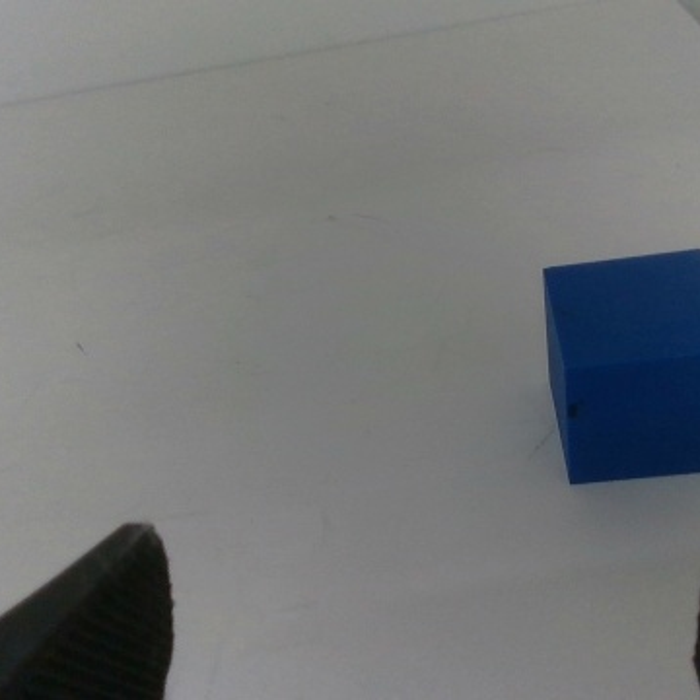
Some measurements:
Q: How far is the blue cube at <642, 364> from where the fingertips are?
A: I'd put it at 5.7 in.
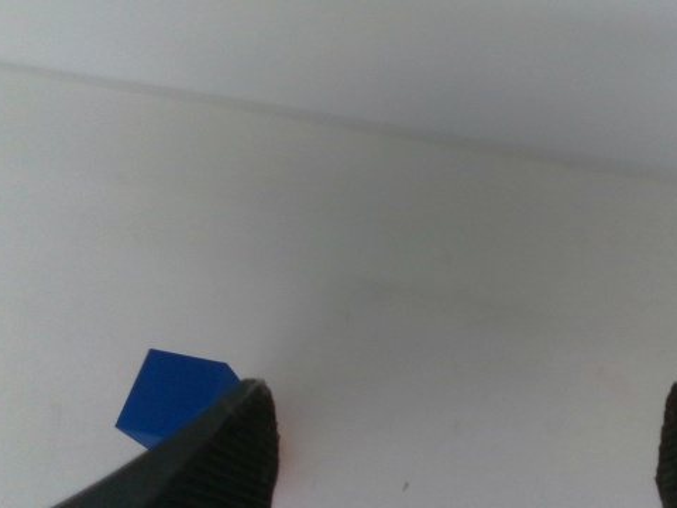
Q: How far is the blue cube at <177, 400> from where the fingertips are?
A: I'd put it at 11.8 in.
